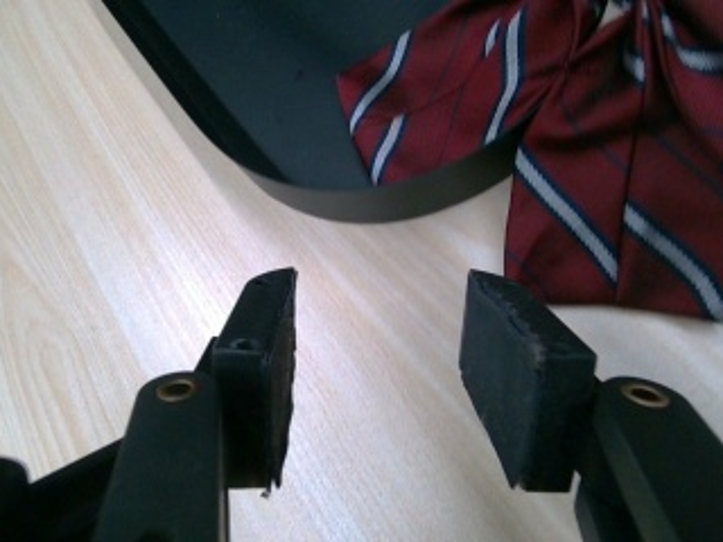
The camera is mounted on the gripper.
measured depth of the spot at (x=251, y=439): 7 centimetres
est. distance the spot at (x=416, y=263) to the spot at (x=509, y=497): 8 centimetres
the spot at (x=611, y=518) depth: 7 centimetres
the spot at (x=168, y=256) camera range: 20 centimetres
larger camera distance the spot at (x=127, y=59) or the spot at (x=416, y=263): the spot at (x=127, y=59)
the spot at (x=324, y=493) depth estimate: 16 centimetres
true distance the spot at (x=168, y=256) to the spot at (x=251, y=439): 14 centimetres
